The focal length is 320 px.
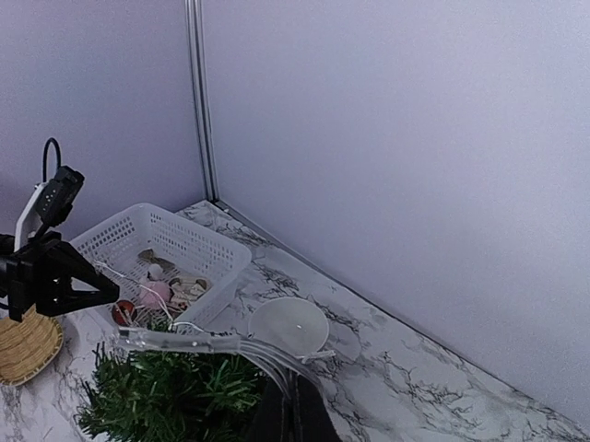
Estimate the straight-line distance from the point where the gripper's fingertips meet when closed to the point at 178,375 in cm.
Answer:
10.1

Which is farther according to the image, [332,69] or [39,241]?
[332,69]

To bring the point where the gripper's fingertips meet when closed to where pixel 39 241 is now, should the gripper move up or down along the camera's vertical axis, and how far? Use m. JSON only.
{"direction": "up", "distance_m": 0.029}

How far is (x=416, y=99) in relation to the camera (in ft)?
1.212

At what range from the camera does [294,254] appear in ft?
2.331

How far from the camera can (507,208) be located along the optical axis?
0.324 metres

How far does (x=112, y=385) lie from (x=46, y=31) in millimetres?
700

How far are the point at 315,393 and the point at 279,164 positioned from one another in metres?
0.587

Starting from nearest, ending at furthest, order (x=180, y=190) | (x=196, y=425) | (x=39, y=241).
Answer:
1. (x=196, y=425)
2. (x=39, y=241)
3. (x=180, y=190)

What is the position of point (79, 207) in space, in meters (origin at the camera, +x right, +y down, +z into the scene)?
(-0.513, -0.027, 0.673)

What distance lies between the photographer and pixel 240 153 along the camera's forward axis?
740 millimetres

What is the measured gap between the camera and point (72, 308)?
0.256 meters

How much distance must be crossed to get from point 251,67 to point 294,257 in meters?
0.416

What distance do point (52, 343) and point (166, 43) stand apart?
0.702 m

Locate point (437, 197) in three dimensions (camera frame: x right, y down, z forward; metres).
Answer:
(0.205, -0.028, 0.400)

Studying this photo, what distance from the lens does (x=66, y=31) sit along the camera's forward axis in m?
0.485

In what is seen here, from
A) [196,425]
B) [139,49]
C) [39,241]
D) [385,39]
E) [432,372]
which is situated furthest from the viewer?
[139,49]

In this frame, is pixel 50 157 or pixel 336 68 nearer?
pixel 336 68

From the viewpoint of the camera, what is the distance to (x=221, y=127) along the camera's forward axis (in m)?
0.765

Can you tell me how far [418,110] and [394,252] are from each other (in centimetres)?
23.0

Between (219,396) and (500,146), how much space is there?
1.218 feet

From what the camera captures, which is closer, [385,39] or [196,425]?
[196,425]

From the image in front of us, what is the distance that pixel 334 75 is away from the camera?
454 millimetres

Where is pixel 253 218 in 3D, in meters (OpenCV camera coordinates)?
(-0.087, 0.001, 0.814)

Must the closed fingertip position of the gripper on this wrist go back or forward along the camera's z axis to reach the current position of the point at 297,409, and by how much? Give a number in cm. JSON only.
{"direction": "back", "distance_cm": 2.4}

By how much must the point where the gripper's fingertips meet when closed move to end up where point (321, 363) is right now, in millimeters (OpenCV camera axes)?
(52, 173, 364)

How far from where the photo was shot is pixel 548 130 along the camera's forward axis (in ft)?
0.830
